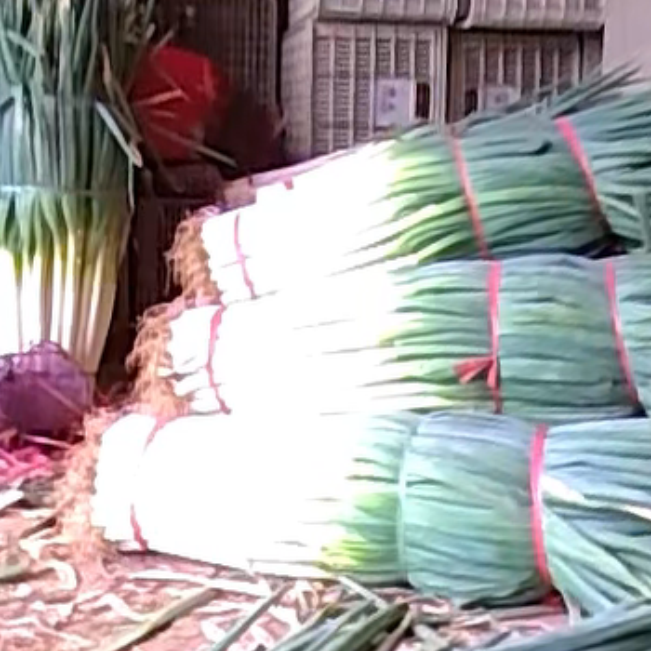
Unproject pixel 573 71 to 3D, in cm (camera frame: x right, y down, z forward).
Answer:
(58.2, -59.5, 263.8)

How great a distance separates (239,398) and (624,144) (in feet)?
2.165

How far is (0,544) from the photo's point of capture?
1.593 m

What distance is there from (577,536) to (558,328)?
0.851ft

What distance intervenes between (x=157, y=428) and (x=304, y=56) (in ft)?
5.009

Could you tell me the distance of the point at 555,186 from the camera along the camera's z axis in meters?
1.654

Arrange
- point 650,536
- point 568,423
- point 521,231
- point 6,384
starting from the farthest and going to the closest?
point 6,384 → point 521,231 → point 568,423 → point 650,536

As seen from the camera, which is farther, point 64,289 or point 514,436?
point 64,289

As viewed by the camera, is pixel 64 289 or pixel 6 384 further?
pixel 64 289

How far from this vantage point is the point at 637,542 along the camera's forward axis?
1243 millimetres

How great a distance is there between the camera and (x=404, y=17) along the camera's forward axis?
2.556 m

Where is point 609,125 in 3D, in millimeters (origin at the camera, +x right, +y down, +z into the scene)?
(413, -291, 1638)

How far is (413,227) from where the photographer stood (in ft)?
5.574

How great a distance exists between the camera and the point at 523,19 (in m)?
2.496

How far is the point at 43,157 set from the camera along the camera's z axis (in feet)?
8.250

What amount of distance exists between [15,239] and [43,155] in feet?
0.717

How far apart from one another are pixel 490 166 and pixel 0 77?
1.387 metres

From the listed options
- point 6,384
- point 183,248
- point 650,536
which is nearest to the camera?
point 650,536

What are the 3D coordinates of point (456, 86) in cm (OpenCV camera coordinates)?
(32.5, -59.3, 279.4)

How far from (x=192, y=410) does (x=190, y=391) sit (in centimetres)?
2.6

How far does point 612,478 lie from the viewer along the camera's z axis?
50.61 inches

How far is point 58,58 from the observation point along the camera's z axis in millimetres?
2474

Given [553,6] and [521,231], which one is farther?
[553,6]
